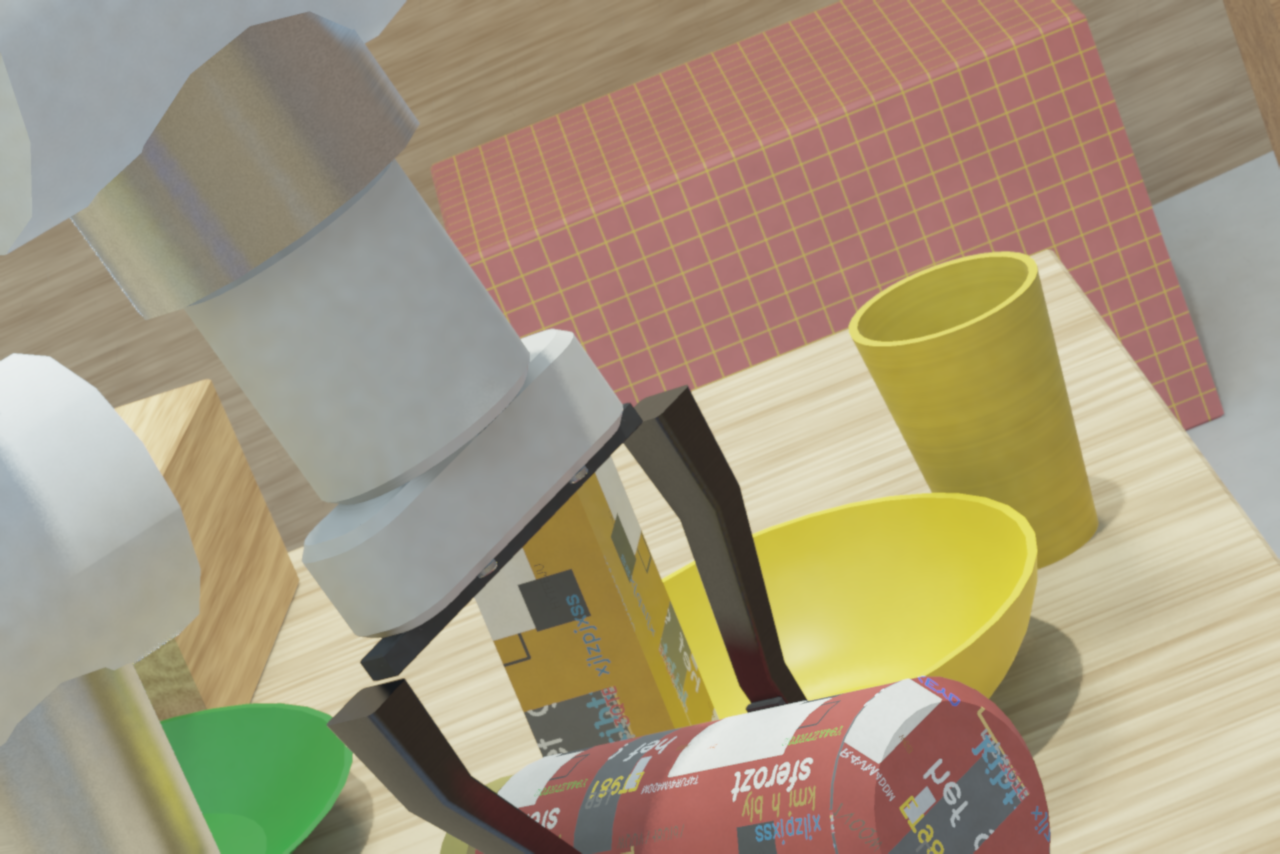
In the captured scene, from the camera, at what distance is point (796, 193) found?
3695 millimetres

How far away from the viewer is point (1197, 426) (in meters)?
3.814

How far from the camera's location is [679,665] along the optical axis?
118.6 centimetres

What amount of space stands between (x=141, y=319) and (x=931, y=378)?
2.842 m

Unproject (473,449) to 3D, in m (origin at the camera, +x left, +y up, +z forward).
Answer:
(0.035, -0.005, 0.878)

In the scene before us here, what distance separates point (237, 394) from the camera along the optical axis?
13.752 ft

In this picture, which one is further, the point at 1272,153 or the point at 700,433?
the point at 1272,153

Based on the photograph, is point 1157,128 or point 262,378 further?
point 1157,128

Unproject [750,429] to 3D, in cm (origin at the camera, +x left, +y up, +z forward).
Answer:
(-4.3, -0.1, 161.5)

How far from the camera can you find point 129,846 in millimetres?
1170

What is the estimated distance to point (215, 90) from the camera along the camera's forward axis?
2.738ft

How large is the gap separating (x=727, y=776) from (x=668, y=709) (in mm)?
278

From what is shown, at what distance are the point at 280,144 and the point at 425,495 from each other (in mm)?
81

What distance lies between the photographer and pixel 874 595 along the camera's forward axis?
4.521 feet

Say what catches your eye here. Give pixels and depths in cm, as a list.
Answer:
- cup (982, 391): 136.9 cm

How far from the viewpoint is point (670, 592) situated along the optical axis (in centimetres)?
138.3

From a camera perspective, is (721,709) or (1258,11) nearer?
(721,709)

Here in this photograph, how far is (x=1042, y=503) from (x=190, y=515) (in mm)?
339
